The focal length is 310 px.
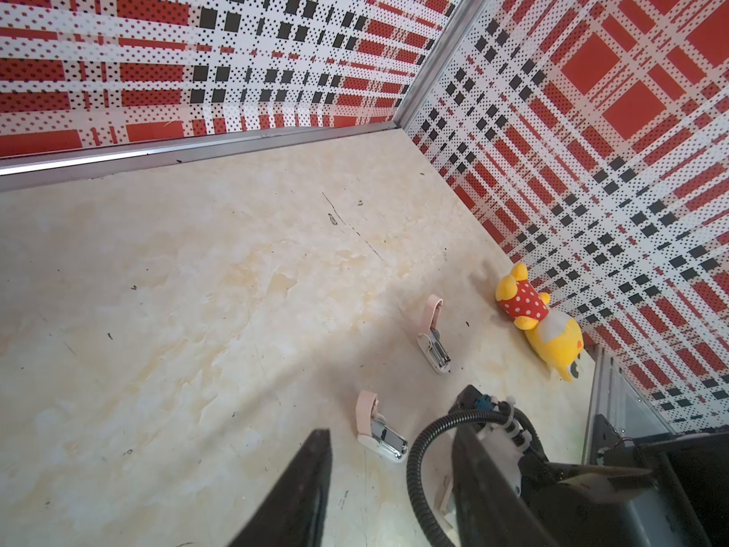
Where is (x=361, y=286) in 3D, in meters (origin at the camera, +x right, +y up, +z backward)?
(-0.003, -0.017, -0.459)

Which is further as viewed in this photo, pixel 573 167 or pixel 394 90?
pixel 394 90

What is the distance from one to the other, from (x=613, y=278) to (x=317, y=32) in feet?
2.455

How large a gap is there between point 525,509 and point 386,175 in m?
0.620

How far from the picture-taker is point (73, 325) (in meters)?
0.292

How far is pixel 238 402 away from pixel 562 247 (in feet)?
2.372

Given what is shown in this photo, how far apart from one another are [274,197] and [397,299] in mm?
232

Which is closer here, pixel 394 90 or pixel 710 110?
pixel 710 110

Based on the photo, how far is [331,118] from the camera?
0.656 m

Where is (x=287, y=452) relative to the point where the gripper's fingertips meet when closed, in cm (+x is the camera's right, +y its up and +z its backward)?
(-8.2, -11.5, -22.0)

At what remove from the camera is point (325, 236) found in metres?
0.475

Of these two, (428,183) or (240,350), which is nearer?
(240,350)

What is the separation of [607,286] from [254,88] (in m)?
0.805

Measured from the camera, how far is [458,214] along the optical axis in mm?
694

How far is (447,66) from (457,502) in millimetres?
826

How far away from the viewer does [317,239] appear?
1.523ft

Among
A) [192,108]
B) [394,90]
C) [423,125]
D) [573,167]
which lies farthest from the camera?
[423,125]

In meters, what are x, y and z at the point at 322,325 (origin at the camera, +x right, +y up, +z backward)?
(-0.051, -0.062, -0.400)

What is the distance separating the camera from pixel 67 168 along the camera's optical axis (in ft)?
1.204

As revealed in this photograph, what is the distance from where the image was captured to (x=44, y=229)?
1.041 feet

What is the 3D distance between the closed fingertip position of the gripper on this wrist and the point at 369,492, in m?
0.287

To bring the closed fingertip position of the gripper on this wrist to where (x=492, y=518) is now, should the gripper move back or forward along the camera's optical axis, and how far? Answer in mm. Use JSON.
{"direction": "back", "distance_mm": 34}

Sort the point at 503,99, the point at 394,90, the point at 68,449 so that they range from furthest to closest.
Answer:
the point at 394,90 > the point at 503,99 > the point at 68,449

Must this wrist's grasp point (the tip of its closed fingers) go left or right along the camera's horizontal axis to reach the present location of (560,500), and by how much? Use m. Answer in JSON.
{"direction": "right", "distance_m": 0.123}

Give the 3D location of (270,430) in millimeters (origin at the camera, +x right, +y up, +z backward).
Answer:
(-91, -145, -318)

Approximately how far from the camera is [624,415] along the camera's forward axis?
0.620 m

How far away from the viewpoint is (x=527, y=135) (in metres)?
0.651
